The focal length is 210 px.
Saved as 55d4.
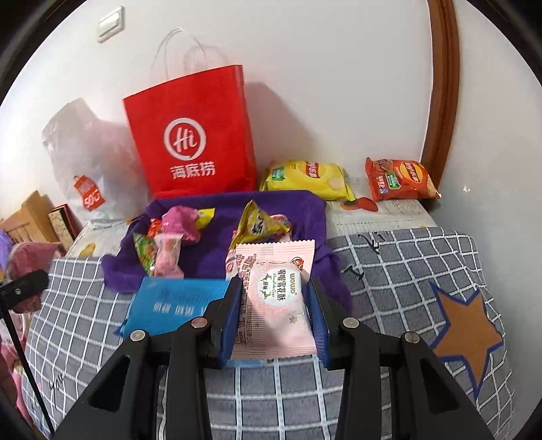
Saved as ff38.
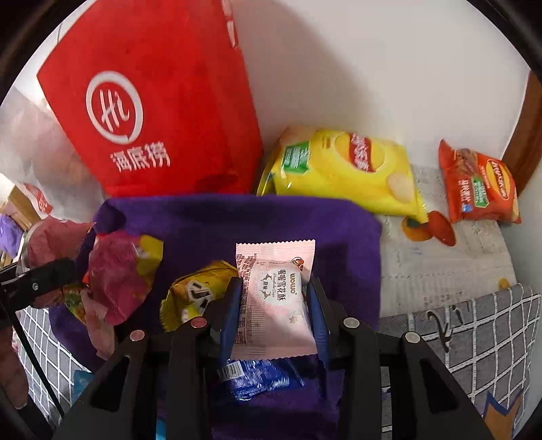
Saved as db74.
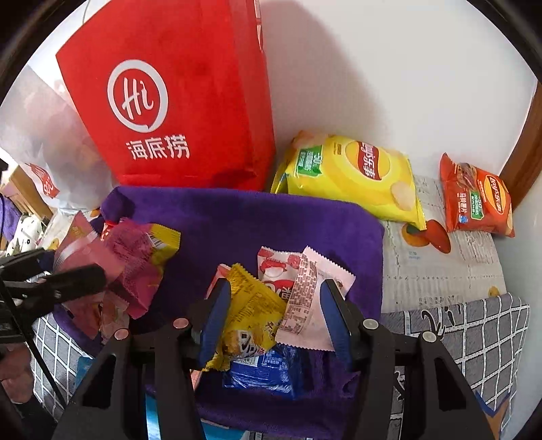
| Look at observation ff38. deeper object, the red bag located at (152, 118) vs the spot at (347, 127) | spot at (347, 127) |
